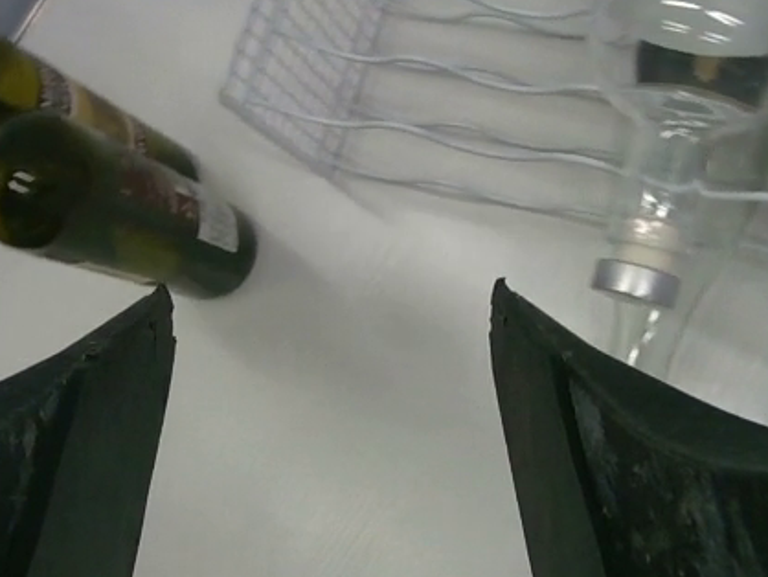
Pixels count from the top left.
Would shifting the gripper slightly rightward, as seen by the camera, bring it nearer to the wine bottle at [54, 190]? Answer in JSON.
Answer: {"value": "no"}
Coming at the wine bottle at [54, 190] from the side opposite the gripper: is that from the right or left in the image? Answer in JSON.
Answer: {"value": "left"}
